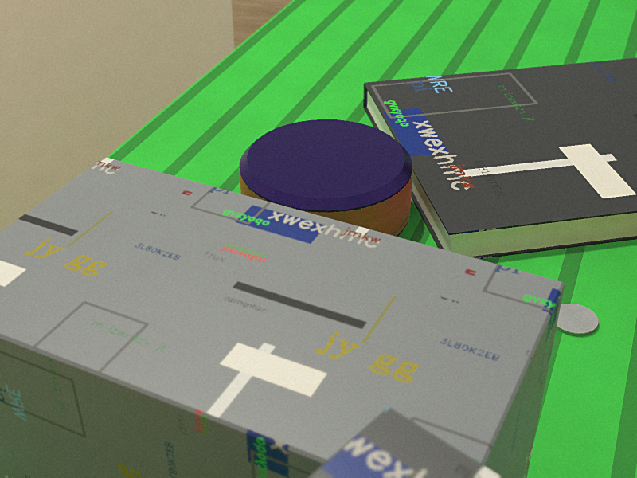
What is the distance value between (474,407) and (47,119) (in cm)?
74.7

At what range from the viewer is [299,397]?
0.220 meters

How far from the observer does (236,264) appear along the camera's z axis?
26.5 cm

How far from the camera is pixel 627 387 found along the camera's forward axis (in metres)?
0.350

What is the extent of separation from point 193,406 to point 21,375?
59 millimetres

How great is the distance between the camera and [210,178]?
1.582 ft

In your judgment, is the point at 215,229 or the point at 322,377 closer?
the point at 322,377

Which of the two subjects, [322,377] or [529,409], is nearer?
[322,377]

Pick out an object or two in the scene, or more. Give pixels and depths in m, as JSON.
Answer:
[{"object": "can", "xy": [332, 173], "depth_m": 0.418}]

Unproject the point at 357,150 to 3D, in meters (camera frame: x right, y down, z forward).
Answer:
(0.019, -0.043, 0.436)

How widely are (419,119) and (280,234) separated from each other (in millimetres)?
242

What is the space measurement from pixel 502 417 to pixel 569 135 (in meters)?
0.303

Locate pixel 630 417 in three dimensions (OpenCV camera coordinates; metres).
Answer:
(0.119, 0.068, 0.338)

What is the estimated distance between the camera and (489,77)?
54.6 cm

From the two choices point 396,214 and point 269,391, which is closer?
point 269,391

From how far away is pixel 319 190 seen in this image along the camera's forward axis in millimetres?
406

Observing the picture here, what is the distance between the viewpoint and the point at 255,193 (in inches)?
16.27

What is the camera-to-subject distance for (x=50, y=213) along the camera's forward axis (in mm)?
288
